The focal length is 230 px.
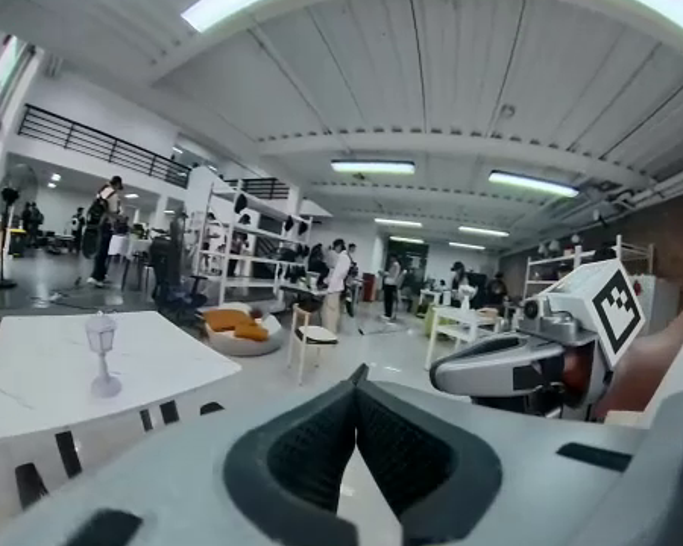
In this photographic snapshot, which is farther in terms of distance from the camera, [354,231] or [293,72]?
[354,231]

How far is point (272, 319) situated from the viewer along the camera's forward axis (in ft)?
9.40

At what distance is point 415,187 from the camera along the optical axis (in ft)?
13.69

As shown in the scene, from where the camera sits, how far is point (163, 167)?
3.48m

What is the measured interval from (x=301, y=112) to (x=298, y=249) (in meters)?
2.43

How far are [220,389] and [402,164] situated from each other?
3148 millimetres

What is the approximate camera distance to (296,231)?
424.3cm

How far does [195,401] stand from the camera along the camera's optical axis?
141.0 cm

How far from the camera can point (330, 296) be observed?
333.7cm

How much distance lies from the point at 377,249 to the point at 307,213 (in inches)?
67.09

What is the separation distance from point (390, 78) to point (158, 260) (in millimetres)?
2764

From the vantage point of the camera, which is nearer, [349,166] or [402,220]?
[349,166]

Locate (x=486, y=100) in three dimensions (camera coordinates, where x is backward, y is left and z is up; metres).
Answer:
(-1.648, -1.383, 1.665)

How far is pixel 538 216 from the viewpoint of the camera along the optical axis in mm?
3502

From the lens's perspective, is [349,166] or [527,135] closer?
[527,135]

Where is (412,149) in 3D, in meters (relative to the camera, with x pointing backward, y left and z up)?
(-2.612, -0.887, 1.574)

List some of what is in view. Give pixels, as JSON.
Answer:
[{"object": "table", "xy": [79, 370]}]

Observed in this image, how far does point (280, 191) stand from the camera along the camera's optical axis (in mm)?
4916
